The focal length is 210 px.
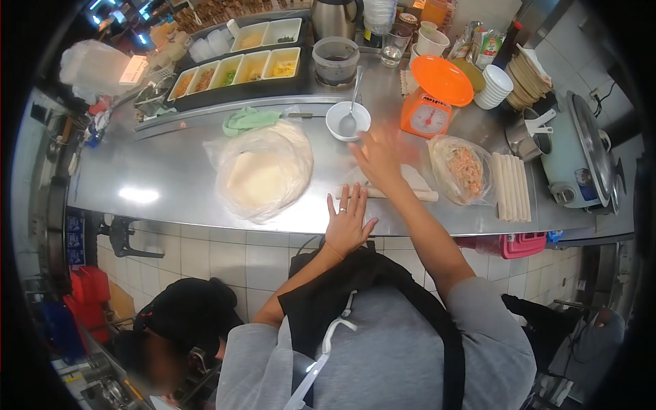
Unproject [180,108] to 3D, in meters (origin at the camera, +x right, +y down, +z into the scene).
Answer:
(-0.531, -0.338, 0.534)

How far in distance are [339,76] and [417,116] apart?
9.07 inches

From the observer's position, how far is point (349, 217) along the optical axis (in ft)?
1.48

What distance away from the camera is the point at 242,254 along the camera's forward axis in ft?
4.39

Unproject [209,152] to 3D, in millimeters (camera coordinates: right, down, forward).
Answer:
(-320, -139, 474)

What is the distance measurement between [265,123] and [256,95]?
11.1 centimetres

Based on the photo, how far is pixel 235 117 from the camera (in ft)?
1.62

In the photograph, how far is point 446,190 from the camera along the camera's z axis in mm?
468

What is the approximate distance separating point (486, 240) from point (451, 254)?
0.83 metres

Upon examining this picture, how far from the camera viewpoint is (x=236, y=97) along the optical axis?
51.5 cm

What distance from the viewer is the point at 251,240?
1.33m

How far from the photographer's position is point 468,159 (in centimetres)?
44.5

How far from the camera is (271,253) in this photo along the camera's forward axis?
4.356 feet

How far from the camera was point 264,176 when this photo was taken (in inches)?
19.28

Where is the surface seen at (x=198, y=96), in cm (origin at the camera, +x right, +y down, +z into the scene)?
(-42.2, -34.5, 49.8)
